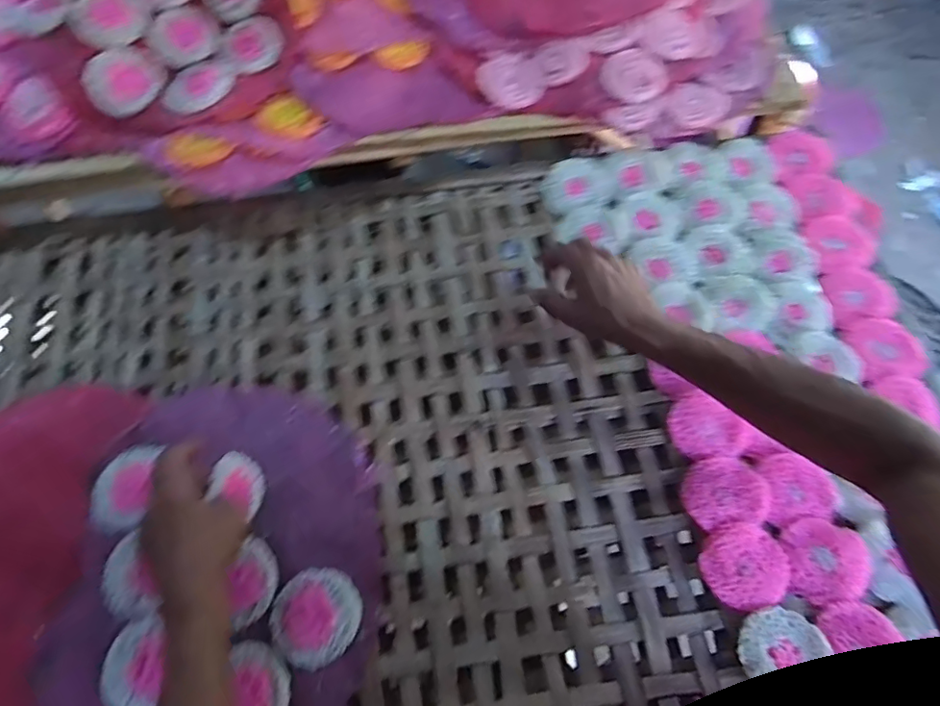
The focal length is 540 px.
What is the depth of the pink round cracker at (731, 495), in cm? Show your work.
Edge pixels: (680, 495), (771, 495)
Physical span ≈ 9.1 cm
Apparent span = 771 - 680 = 91 px
Depth = focal length * physical span / apparent span = 540 * 9.1 / 91 = 54.0 cm
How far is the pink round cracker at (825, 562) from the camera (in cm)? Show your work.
Edge pixels: (789, 561), (871, 561)
Physical span ≈ 7.9 cm
Apparent span = 871 - 789 = 82 px
Depth = focal length * physical span / apparent span = 540 * 7.9 / 82 = 52.0 cm
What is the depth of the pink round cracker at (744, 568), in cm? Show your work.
Edge pixels: (699, 568), (790, 568)
Physical span ≈ 8.8 cm
Apparent span = 790 - 699 = 91 px
Depth = focal length * physical span / apparent span = 540 * 8.8 / 91 = 52.2 cm
